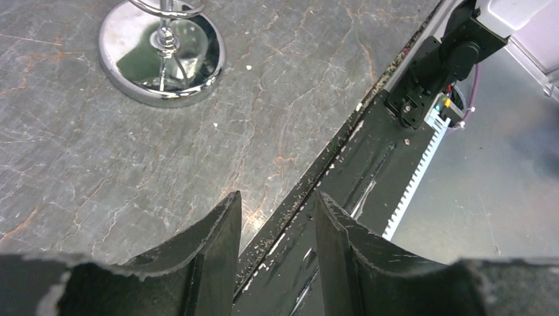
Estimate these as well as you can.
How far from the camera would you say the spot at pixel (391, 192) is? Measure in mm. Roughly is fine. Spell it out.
four hundred forty-three millimetres
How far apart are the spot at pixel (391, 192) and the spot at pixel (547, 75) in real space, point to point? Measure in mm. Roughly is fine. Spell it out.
five hundred thirty-seven millimetres
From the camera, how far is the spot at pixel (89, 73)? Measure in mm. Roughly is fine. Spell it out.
three hundred fifty millimetres
